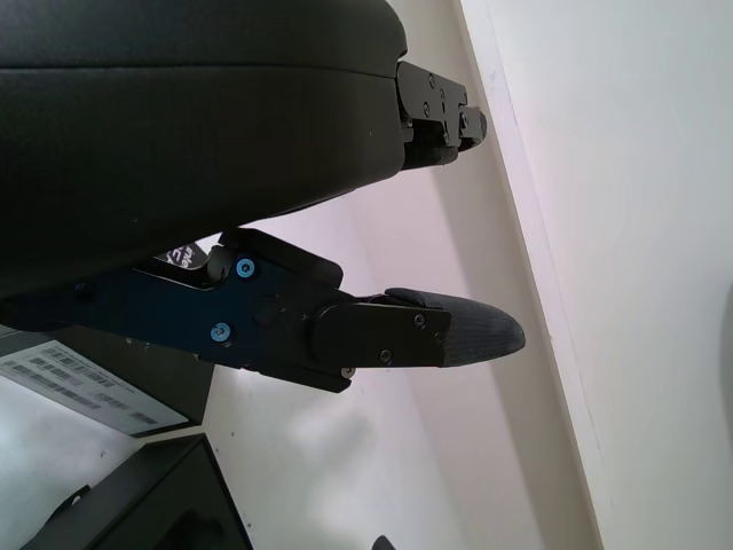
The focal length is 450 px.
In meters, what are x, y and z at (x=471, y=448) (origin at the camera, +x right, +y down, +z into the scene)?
(0.146, 0.244, 0.619)

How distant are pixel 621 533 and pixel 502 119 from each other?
1.962 ft

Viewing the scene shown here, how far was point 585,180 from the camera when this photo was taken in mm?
489

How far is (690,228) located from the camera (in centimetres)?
49.3

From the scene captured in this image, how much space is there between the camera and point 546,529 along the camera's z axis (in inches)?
25.34

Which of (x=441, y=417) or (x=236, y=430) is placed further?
(x=441, y=417)

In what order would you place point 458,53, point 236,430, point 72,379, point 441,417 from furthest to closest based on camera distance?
point 441,417 > point 458,53 > point 236,430 > point 72,379

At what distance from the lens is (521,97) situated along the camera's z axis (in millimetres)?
469

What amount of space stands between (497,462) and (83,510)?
572 mm

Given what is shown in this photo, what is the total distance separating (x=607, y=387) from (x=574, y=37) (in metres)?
0.409

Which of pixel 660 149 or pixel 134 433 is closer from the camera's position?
pixel 134 433

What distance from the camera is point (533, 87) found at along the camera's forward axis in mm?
465

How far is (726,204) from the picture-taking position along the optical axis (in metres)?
0.482

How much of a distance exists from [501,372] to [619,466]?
214 millimetres

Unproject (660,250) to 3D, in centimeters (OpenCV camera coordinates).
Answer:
(33.3, -2.4, 50.3)

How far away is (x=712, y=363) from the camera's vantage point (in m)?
0.537

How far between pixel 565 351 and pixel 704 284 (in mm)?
176

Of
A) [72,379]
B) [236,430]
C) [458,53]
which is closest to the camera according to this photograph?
[72,379]

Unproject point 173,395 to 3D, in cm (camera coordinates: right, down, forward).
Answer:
(-7.7, 5.0, 18.0)

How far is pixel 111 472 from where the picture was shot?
18.0 cm

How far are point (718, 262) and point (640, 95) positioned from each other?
210 millimetres

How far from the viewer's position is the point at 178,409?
18.2 centimetres
